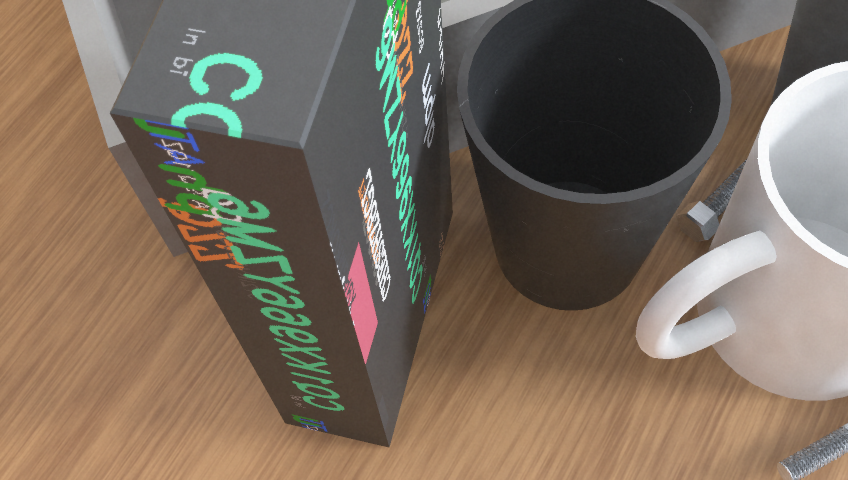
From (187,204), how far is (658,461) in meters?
0.195

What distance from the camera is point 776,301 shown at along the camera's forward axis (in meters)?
0.299

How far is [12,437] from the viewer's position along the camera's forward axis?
35.3 cm

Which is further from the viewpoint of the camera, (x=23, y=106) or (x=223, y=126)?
(x=23, y=106)

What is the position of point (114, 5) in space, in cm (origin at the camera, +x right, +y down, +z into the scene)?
(-13.2, -10.0, 43.7)

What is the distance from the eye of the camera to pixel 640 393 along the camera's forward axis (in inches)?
13.70

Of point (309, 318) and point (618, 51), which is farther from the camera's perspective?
point (618, 51)

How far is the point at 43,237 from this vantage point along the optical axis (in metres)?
0.389

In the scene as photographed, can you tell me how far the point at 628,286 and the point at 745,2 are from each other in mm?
120

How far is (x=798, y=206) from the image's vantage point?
0.364 m

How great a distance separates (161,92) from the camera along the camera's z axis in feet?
0.611

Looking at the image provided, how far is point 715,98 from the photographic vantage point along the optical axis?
0.291m

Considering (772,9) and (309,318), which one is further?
(772,9)

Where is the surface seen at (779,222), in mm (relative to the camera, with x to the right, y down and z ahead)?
(95, -5, 274)

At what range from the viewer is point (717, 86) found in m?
0.290

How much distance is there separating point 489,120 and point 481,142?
4.5cm

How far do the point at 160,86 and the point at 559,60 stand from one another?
0.568ft
